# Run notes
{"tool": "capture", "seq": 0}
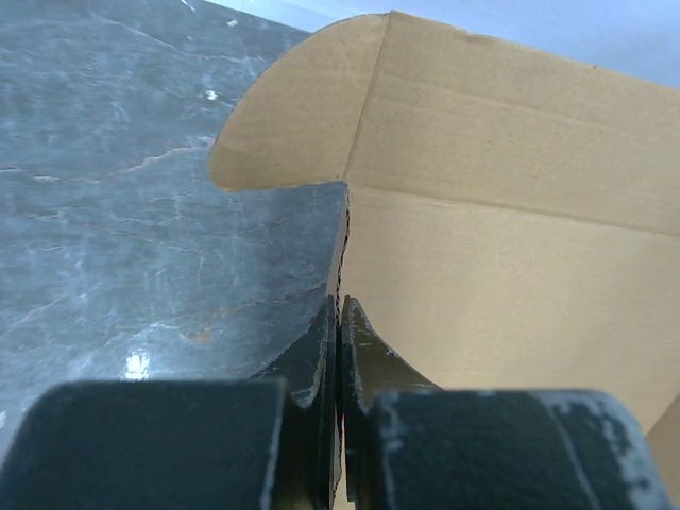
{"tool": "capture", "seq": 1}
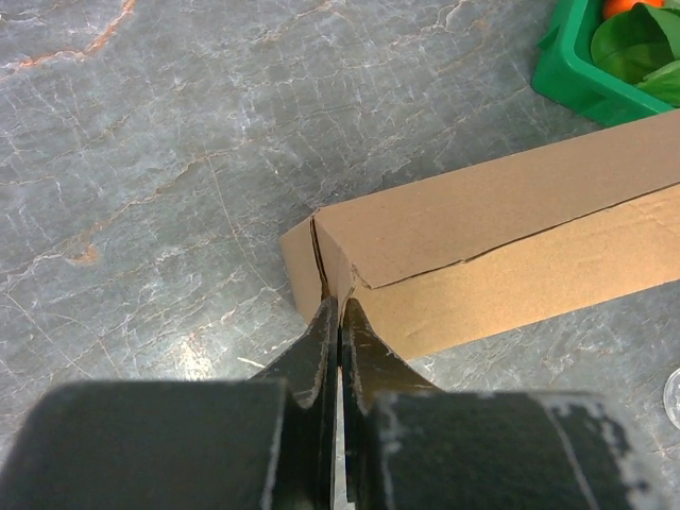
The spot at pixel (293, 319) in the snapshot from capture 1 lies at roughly 0.328 meters from the camera.
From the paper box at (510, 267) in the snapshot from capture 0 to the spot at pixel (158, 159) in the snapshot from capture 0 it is 0.257 meters.
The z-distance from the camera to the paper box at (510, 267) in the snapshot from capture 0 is 0.181 meters.
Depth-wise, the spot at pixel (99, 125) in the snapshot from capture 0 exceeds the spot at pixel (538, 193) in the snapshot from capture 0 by 0.133 meters.
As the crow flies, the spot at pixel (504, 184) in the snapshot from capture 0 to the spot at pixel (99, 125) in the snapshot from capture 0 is 0.284 meters.
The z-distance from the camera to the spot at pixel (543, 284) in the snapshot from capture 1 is 0.173 meters.
